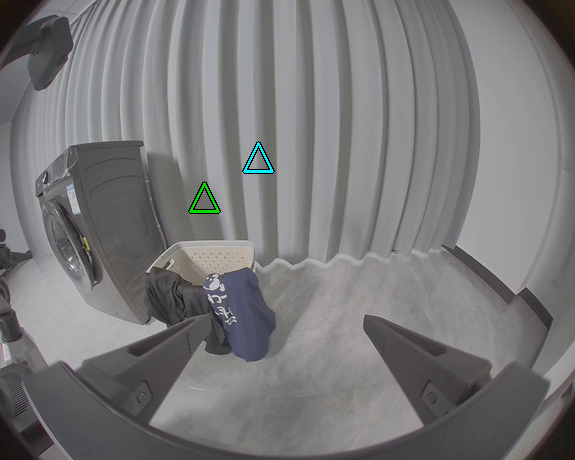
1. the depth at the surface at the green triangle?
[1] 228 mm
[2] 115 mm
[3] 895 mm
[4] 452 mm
3
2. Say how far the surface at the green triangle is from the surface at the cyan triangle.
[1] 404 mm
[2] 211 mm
1
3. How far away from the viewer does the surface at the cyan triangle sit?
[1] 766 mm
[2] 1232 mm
1
